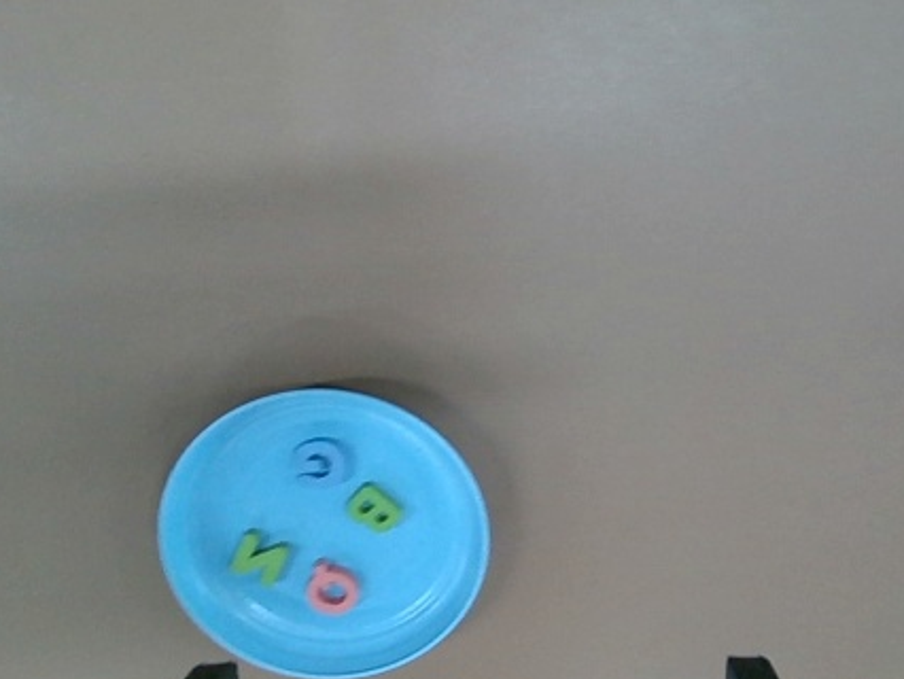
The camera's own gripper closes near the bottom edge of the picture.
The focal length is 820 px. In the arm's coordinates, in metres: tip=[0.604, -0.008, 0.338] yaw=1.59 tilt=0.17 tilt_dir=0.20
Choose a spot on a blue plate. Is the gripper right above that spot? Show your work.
Blue plate: pixel (323, 518)
Going straight down, the gripper lands at: (494, 313)
Offset right in the image ≈ -0.112 m
Offset up in the image ≈ -0.130 m
Image right, in the arm's axes = (cos(yaw), sin(yaw)) = (cos(1.59), sin(1.59)) = (-0.019, 1.000)
Image up, in the arm's axes = (-sin(yaw), cos(yaw)) = (-1.000, -0.019)
Move = offset right × image right + offset up × image up = -0.112 × (-0.019, 1.000) + (-0.130) × (-1.000, -0.019) = (0.132, -0.110) m
New position = tip + move = (0.604, -0.008) + (0.132, -0.110) = (0.736, -0.118) m
Length of the move = √(0.132² + (-0.110)²) = 0.172 m
Lined up (within 0.02 m)? 0.172 ≥ 0.02, so no
